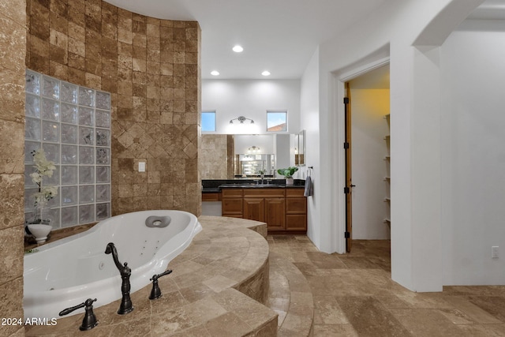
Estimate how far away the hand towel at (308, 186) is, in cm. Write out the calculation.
Opposite edges: (309, 175), (308, 196)
Physical span ~ 31.1 cm
Span in the image = sqrt((309 - 308)**2 + (196 - 175)**2) = 21 px
Focal length ~ 230 px
Distance from the camera = focal length * physical span / span in the image = 230 * 31.1 / 21 = 340.6 cm
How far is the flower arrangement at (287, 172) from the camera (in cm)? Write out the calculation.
Opposite edges: (277, 172), (298, 169)
Physical span ~ 38.8 cm
Span in the image = sqrt((298 - 277)**2 + (172 - 169)**2) = 21 px
Distance from the camera = focal length * physical span / span in the image = 230 * 38.8 / 21 = 425.0 cm
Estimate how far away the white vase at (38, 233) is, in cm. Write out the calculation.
Opposite edges: (27, 227), (52, 227)
Physical span ~ 19.2 cm
Span in the image = 52 - 27 = 25 px
Distance from the camera = focal length * physical span / span in the image = 230 * 19.2 / 25 = 176.6 cm
